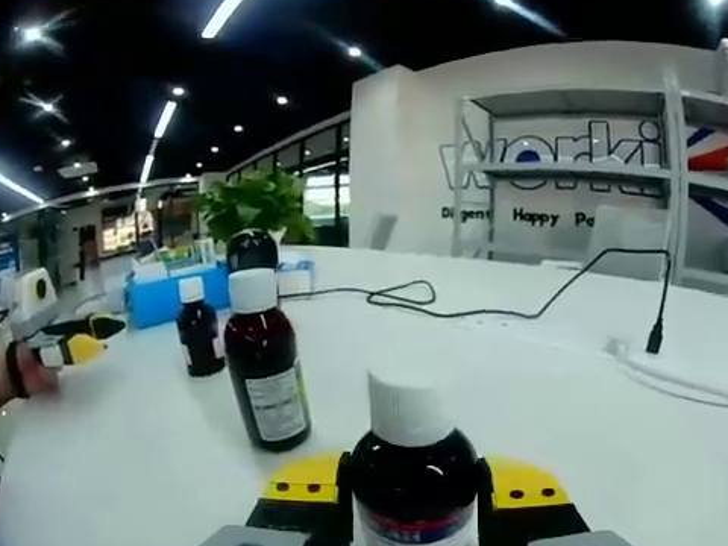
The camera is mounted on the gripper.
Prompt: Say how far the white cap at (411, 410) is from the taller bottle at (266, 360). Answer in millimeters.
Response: 117 mm or so.

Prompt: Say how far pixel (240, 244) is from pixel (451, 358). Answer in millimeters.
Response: 351 mm or so.

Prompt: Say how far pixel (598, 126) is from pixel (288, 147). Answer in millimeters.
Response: 4654 mm or so.

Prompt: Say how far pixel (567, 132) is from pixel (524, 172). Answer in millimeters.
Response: 519 mm or so.

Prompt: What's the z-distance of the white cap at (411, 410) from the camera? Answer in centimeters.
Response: Estimated at 8.4 cm.

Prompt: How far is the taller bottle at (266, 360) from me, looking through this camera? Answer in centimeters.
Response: Close to 17.7 cm.

